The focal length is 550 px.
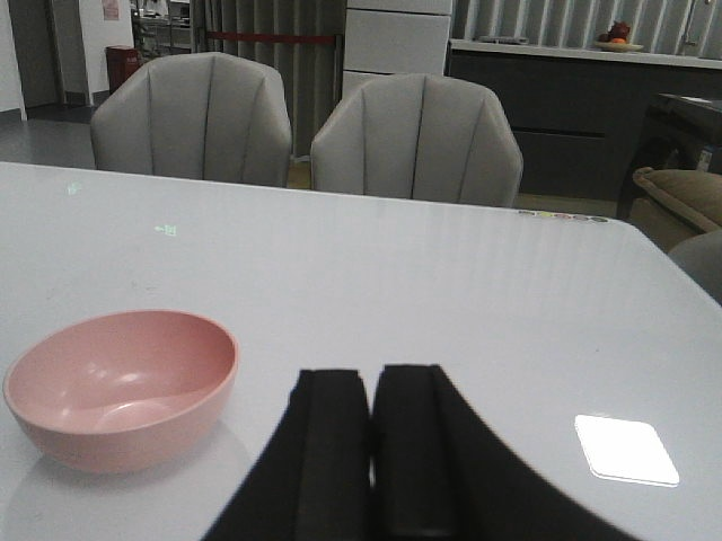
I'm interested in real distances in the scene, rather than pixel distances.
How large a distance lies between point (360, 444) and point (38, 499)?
1.037 feet

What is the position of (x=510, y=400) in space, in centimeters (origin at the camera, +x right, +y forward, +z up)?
(12.0, 43.9, -11.3)

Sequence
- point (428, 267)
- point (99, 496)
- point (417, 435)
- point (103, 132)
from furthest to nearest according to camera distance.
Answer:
1. point (103, 132)
2. point (428, 267)
3. point (99, 496)
4. point (417, 435)

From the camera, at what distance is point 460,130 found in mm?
1264

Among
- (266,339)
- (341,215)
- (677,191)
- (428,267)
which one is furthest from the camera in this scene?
(677,191)

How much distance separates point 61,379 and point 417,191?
104.0 cm

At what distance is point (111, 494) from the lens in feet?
1.072

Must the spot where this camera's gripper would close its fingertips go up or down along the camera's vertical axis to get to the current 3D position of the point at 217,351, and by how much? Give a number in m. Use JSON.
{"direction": "down", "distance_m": 0.032}

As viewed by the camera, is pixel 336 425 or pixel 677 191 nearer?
pixel 336 425

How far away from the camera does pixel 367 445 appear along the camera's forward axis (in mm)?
86

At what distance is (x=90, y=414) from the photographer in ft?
1.218

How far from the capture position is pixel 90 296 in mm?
543

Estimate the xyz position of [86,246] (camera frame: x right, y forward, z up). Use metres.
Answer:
(-0.317, 0.653, 0.013)

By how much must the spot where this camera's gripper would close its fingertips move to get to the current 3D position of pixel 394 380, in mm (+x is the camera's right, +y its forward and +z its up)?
(4, -13, 9)

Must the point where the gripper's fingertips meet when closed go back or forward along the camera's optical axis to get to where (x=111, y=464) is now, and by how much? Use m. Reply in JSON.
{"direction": "forward", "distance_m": 0.179}

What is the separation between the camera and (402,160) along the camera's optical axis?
51.66 inches

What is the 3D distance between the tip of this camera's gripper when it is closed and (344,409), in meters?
0.024

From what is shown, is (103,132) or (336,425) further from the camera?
(103,132)

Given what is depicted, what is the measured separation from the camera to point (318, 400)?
0.098m

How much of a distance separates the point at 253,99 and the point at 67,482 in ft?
3.682

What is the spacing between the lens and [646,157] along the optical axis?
191.7 cm

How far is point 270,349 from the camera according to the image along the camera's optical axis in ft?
1.564

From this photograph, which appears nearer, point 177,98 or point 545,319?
point 545,319

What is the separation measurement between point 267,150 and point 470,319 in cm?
85.6

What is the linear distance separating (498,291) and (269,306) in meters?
0.252

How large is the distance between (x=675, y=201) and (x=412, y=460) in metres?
1.517

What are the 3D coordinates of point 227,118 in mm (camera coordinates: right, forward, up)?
(-318, 1359, 337)
